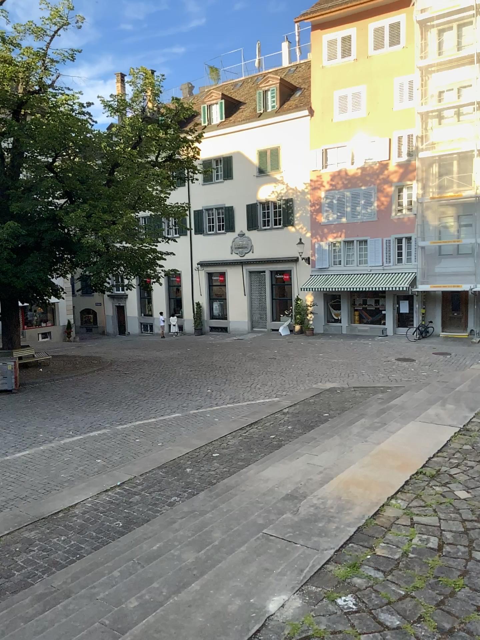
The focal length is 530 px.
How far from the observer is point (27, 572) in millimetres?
3893

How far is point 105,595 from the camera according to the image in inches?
98.0

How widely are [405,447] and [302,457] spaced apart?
113 centimetres

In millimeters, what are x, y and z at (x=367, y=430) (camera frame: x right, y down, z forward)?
(1058, 963, 4379)

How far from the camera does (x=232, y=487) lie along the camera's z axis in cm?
419

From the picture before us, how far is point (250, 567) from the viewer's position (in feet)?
7.11

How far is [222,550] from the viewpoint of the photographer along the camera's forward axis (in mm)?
2500

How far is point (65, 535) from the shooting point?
4770 millimetres

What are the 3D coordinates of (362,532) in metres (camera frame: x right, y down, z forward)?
(0.56, 1.00, 2.43)

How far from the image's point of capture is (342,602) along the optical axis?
1921 mm

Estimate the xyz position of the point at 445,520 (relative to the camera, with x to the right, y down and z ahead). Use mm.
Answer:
(982, 987, 2537)

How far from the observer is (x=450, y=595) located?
1.99 m

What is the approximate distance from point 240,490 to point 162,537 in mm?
738

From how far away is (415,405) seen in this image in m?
4.55
